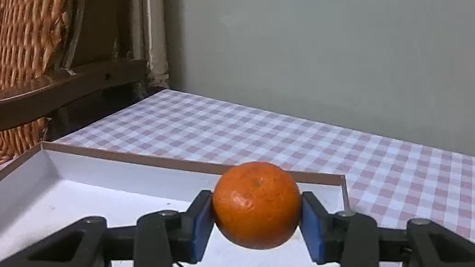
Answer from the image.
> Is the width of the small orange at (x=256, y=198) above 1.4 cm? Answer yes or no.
Yes
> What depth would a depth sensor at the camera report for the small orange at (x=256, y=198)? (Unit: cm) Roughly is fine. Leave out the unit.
12
